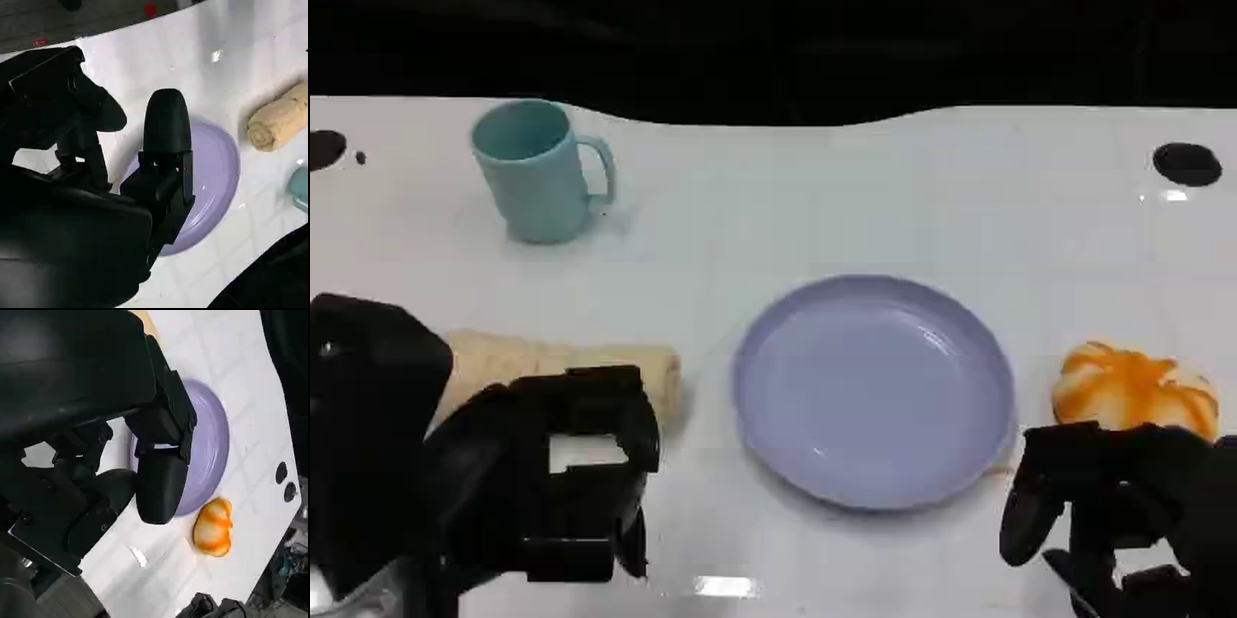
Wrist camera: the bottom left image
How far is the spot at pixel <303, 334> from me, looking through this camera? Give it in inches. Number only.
27.8
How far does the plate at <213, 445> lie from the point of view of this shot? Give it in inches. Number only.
17.1
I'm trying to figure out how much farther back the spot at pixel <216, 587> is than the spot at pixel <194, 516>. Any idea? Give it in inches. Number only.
3.2
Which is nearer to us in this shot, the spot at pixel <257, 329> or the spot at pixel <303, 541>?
spot at pixel <257, 329>
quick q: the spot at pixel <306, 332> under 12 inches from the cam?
No
